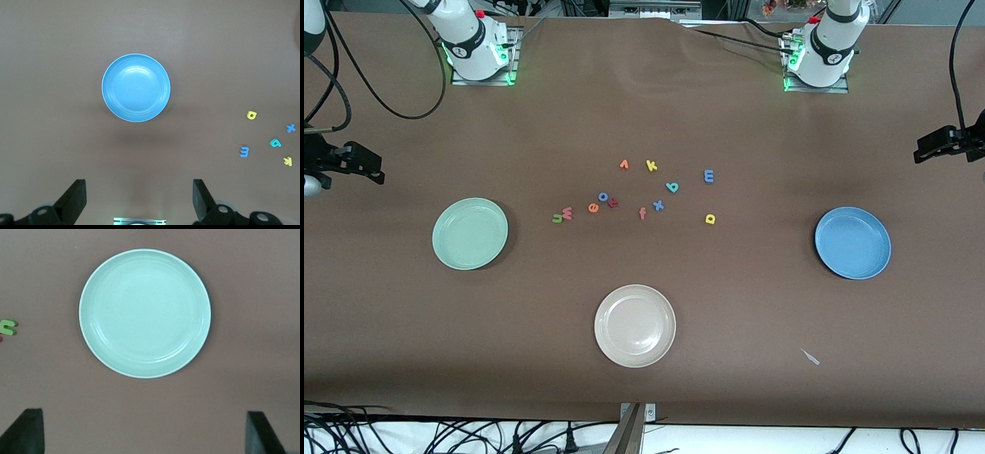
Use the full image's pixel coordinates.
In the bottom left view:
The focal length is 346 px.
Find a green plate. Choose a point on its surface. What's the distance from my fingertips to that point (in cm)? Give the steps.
Where the fingertips would meet: pixel (147, 418), depth ~ 16.4 cm
Green plate: pixel (146, 312), depth ~ 53.9 cm
Ahead = object depth - fingertip depth = 53.9 - 16.4 = 37.5 cm
Right of the fingertips ~ -2.7 cm
Down from the fingertips ~ -3.1 cm
Total distance = sqrt(ahead**2 + right**2 + down**2) = sqrt(37.5**2 + (-2.7)**2 + (-3.1)**2) = 37.7 cm
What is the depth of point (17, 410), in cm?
57.4
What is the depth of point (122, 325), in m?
0.543
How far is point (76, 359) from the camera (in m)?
0.559
